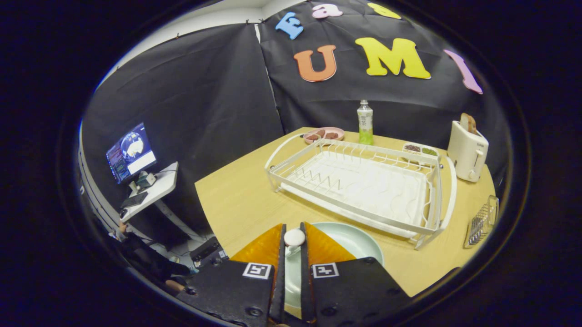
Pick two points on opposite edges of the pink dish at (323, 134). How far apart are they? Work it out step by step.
Real span ≈ 22.8 cm
Edges: (302, 137), (344, 132)
Span in the image = √((344 - 302)² + (137 - 132)²) = 42 px
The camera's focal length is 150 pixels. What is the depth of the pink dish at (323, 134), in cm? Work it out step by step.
Depth = focal length × real span / span in the image = 150 × 22.8 / 42 = 81.4 cm
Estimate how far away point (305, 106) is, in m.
0.907
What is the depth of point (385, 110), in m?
0.601
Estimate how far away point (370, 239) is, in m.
0.200
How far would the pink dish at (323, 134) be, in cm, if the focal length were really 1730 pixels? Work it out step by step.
Depth = focal length × real span / span in the image = 1730 × 22.8 / 42 = 939.1 cm
